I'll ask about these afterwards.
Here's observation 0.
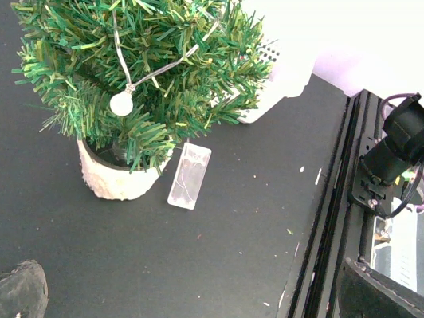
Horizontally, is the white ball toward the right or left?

left

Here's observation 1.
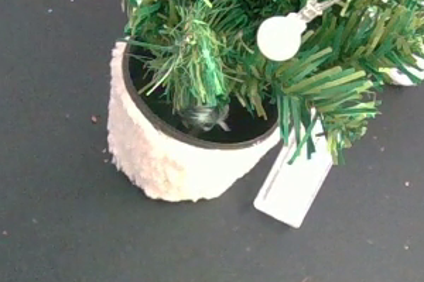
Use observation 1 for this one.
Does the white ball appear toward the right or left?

right

